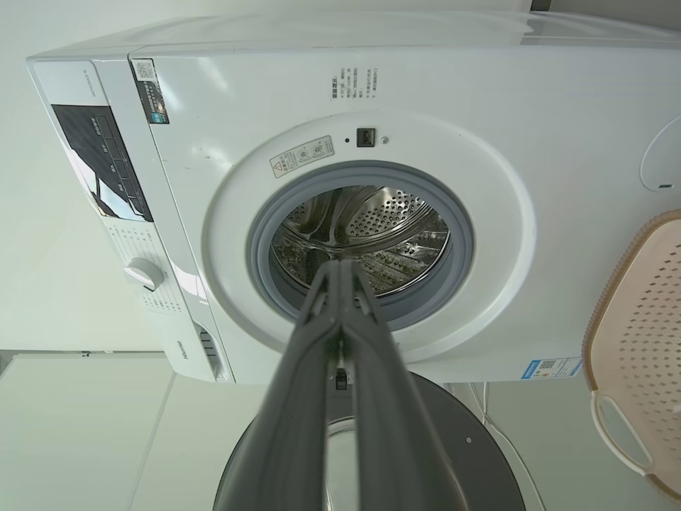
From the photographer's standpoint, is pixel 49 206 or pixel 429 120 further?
pixel 49 206

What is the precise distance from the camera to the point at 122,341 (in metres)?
1.743

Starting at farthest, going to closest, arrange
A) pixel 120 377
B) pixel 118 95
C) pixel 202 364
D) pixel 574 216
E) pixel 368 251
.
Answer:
1. pixel 120 377
2. pixel 368 251
3. pixel 202 364
4. pixel 574 216
5. pixel 118 95

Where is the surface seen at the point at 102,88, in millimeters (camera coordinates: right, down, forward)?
(-258, -181, 369)

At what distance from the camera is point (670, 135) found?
0.411m

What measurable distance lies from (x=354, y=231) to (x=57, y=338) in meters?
1.706

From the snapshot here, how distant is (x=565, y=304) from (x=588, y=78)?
1.202ft

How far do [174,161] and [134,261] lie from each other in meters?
0.196

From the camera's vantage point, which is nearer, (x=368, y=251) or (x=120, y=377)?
(x=368, y=251)

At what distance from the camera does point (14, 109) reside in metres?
1.000

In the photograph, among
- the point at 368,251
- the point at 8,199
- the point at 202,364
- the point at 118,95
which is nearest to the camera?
the point at 118,95

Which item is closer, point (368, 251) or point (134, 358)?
point (368, 251)

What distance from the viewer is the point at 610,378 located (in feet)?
1.692

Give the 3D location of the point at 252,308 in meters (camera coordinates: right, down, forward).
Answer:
(-0.154, 0.090, 0.606)

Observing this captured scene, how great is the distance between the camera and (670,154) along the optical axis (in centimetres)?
42.6

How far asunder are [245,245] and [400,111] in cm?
28.4

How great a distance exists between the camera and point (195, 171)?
1.399ft

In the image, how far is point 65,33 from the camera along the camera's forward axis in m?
0.884

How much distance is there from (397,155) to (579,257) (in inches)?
12.82

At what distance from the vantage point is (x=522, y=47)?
0.350 metres

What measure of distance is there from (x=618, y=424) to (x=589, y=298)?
195 millimetres

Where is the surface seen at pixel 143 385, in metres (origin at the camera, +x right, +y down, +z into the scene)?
(-0.923, 0.608, 1.624)

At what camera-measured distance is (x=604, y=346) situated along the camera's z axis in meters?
0.523
